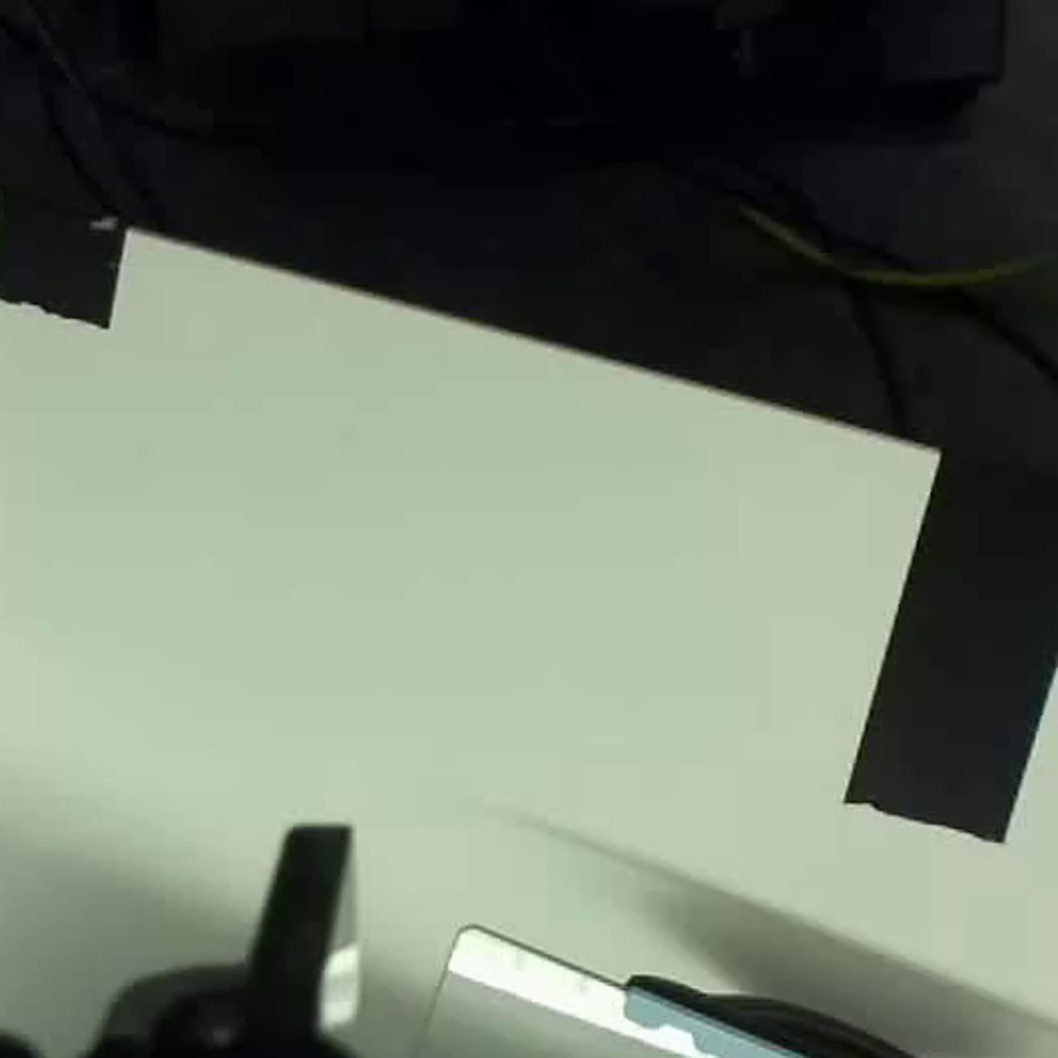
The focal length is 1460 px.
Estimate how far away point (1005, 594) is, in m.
0.445
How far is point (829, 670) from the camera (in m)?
0.460
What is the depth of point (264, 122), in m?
1.218
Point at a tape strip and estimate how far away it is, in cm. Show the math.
Pixel: (1005, 540)
Endpoints: (921, 819), (1026, 470)
Size in the image = √((1026 - 921)² + (819 - 470)²) = 364 px
True size ≈ 11.2 cm
Depth = focal length · true size / size in the image = 1460 · 11.2 / 364 = 44.9 cm
